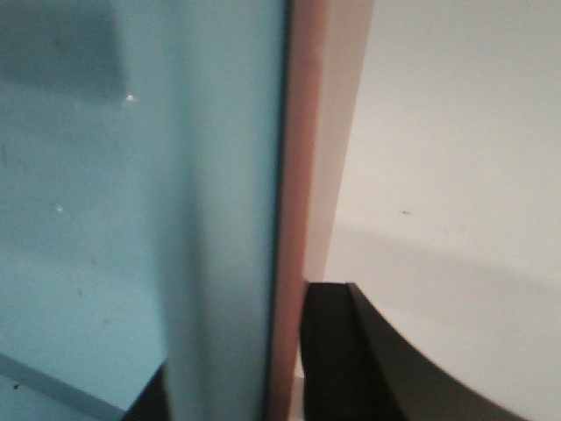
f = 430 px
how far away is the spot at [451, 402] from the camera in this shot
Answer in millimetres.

approx. 64 mm

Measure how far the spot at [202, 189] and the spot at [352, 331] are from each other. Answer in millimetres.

approx. 45 mm

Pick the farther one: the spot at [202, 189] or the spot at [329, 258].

the spot at [329, 258]

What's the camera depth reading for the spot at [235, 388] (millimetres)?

approx. 85 mm

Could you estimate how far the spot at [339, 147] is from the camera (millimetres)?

approx. 234 mm

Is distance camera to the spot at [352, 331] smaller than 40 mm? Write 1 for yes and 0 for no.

0

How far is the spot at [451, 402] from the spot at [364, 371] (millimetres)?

approx. 18 mm

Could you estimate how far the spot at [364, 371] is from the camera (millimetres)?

approx. 79 mm

